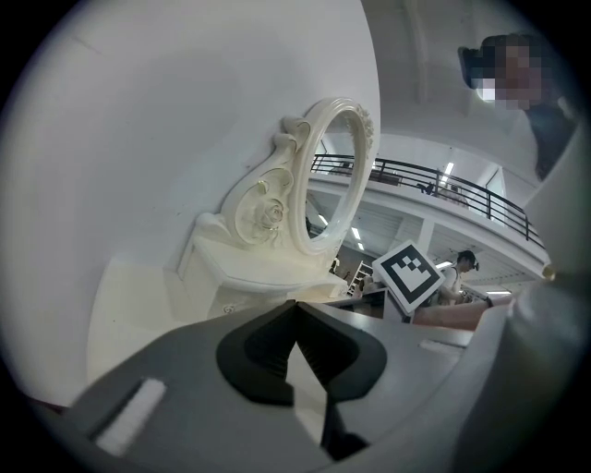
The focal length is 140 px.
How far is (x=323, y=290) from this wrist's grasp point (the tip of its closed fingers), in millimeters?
538

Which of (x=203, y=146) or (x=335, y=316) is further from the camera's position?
(x=203, y=146)

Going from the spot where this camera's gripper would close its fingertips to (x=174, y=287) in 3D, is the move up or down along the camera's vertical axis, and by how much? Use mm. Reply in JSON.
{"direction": "down", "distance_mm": 33}

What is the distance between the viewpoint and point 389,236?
12.382 ft

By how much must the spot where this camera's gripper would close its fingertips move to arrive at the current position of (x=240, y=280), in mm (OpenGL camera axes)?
(-68, 4, -34)

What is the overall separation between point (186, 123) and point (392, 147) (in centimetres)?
529.5

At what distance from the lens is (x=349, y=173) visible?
3.43 meters

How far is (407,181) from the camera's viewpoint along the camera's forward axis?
260.4cm

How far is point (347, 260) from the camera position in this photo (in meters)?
6.04

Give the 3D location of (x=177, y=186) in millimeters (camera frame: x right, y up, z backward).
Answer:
(-190, 80, -181)

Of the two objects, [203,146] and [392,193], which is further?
[392,193]

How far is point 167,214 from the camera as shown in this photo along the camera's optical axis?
0.598ft

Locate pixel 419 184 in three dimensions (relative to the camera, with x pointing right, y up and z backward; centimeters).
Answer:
(289.8, 118.8, -249.0)

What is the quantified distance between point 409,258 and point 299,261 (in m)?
0.39

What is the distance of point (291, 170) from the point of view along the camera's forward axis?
1.032 ft

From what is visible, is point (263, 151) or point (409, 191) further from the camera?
point (409, 191)

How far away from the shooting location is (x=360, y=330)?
0.06m

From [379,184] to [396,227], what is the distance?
4.157 ft

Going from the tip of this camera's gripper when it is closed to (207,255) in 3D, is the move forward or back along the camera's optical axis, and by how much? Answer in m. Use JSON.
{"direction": "forward", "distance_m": 0.053}

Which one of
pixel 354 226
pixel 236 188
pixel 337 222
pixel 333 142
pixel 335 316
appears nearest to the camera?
pixel 335 316

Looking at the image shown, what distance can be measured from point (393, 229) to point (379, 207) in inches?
39.81

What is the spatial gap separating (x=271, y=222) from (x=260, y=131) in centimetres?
19.9

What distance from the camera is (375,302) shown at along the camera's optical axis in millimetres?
131

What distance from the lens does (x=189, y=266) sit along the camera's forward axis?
0.654ft

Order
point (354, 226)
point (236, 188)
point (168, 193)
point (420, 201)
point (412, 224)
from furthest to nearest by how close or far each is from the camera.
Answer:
point (354, 226) → point (412, 224) → point (420, 201) → point (236, 188) → point (168, 193)

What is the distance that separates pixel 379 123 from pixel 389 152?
3.87m

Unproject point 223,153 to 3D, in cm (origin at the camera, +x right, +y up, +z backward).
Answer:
(-13.2, 15.0, -21.9)
